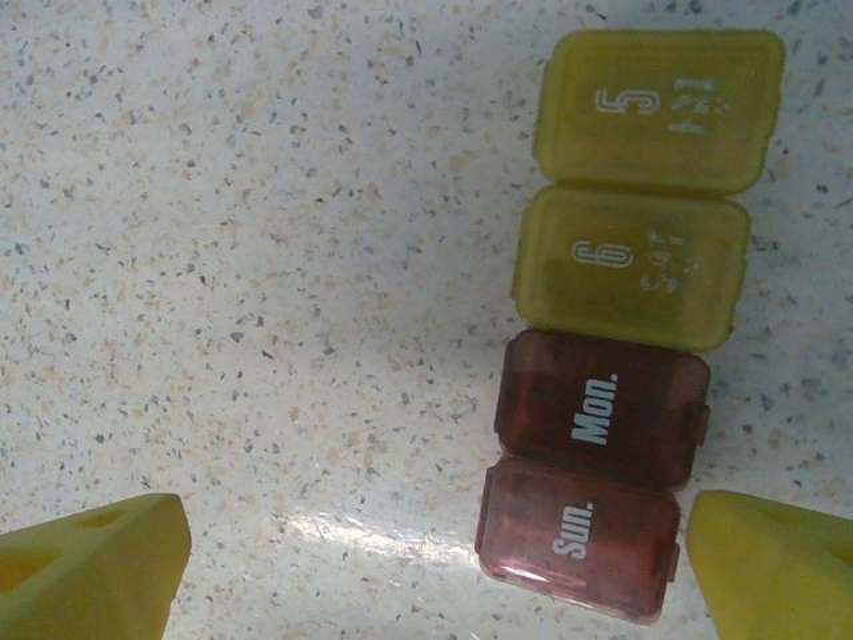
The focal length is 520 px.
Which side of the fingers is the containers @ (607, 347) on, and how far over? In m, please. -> 0.034 to the right
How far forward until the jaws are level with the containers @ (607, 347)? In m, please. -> 0.023
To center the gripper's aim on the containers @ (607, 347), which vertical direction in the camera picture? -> up
